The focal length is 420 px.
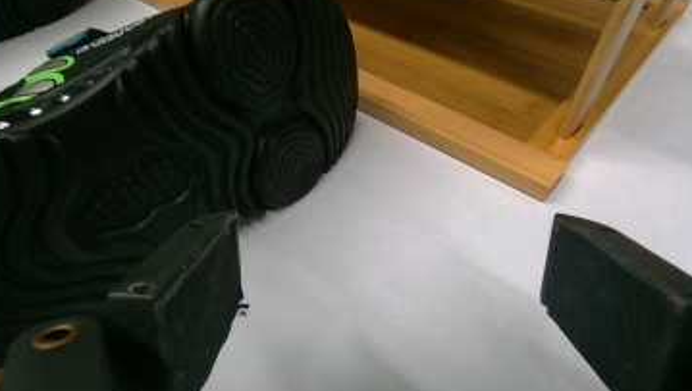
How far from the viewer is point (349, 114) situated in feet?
0.646

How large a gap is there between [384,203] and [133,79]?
0.352 feet

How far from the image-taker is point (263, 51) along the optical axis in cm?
14.4

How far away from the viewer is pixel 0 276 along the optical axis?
116mm

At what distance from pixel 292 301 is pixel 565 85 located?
7.45 inches

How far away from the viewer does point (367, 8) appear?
0.299m

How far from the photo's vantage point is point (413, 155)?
20.5 centimetres

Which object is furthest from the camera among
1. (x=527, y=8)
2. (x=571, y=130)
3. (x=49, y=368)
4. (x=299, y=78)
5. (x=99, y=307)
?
(x=527, y=8)

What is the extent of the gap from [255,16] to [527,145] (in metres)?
0.131

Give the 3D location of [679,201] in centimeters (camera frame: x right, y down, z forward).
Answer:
(14.5, 0.3, 17.9)

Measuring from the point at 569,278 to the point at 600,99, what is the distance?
0.170m

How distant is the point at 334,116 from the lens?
0.611ft

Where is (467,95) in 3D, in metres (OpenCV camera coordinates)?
(0.066, -0.054, 0.228)

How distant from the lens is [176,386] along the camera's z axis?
67 mm

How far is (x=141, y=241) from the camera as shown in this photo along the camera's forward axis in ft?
0.467

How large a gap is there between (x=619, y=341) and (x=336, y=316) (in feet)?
0.314

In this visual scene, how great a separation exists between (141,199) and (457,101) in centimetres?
16.2

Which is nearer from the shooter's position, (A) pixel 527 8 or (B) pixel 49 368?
(B) pixel 49 368

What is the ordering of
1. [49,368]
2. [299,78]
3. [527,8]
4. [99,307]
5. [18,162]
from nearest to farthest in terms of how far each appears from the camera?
[49,368], [18,162], [99,307], [299,78], [527,8]

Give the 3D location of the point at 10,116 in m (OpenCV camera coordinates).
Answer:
(-0.093, -0.022, 0.116)

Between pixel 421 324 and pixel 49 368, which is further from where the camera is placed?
pixel 421 324

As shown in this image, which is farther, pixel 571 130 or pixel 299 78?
pixel 571 130

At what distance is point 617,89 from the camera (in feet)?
0.733
